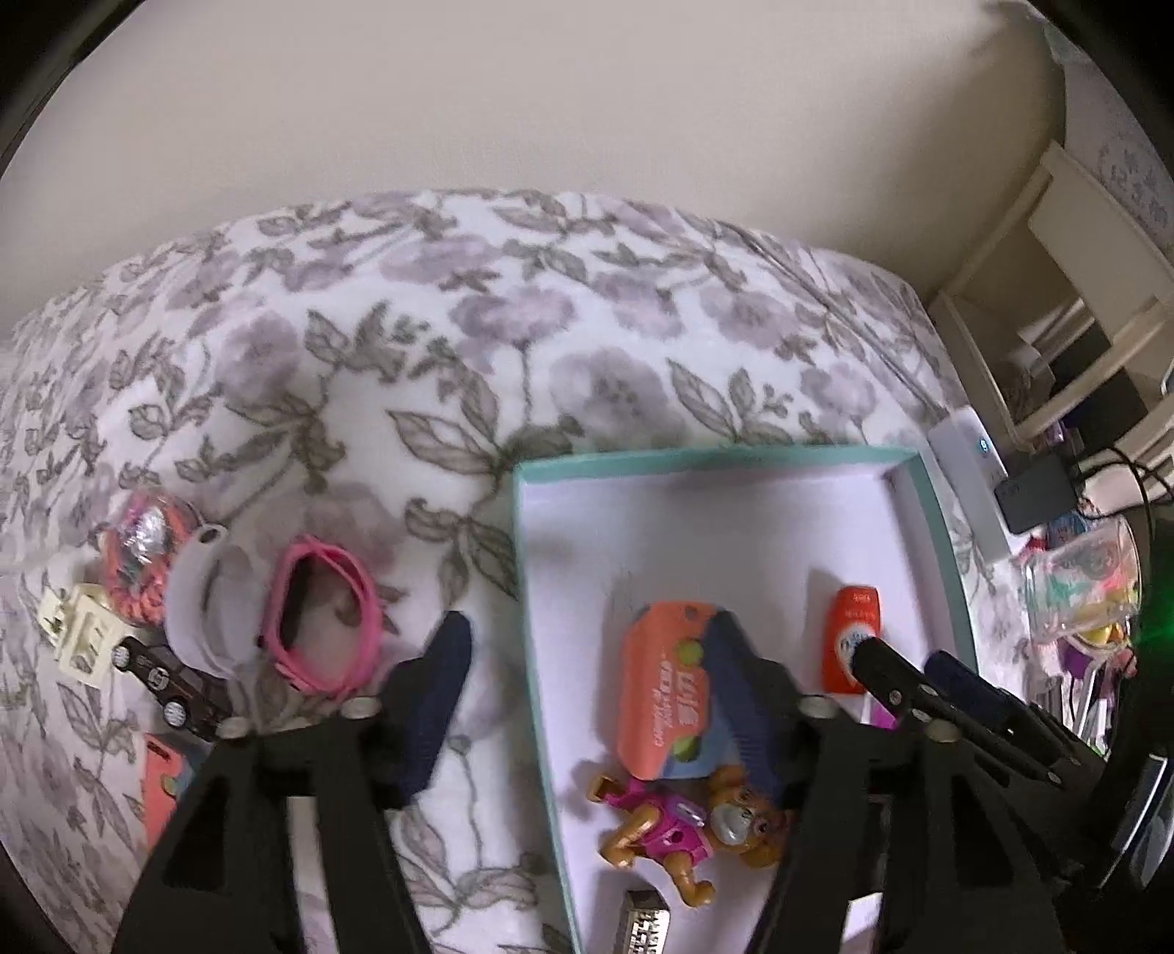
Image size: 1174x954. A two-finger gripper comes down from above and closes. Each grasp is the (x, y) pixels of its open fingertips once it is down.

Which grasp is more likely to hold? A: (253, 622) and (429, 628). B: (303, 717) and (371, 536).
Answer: B

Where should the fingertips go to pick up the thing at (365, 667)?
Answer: [[304, 708], [349, 536]]

